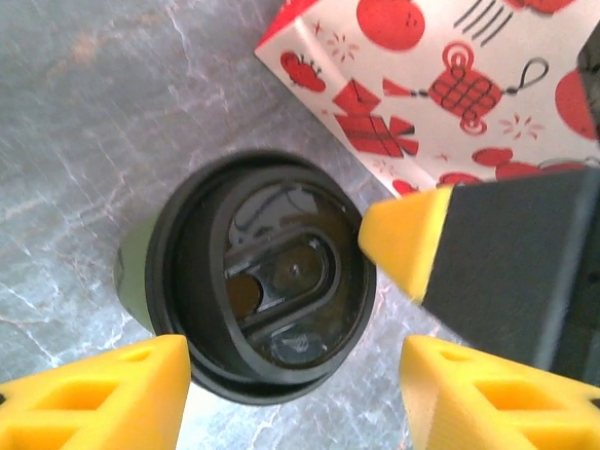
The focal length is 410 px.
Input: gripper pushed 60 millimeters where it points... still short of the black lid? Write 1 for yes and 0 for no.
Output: 0
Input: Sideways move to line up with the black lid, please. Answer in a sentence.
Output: I need to move sideways to line up with the black lid, and the move is 11 millimeters left.
